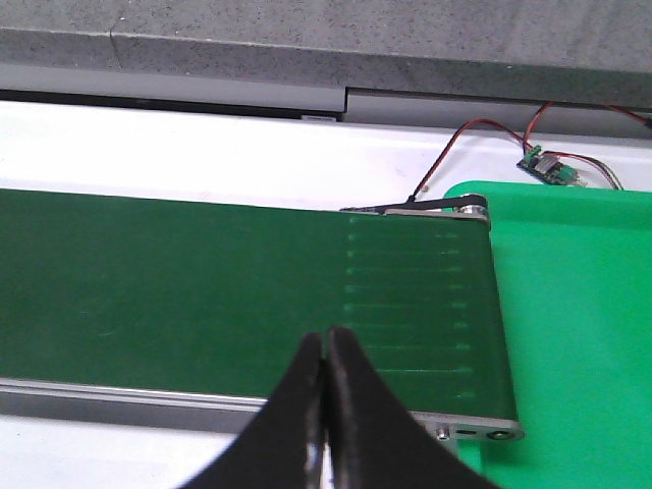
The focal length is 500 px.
The belt at <204, 285> lies at roughly 33.9 cm from the camera.
Of pixel <503, 204> and pixel <152, 460>, the one sitting further away is pixel <503, 204>.
Along the camera's viewing axis, pixel <327, 224> is 37.2 cm out.
The camera depth at pixel <379, 54> is 46.5 cm.
From where the picture was taken, pixel <355, 277> is about 34.5 cm away.
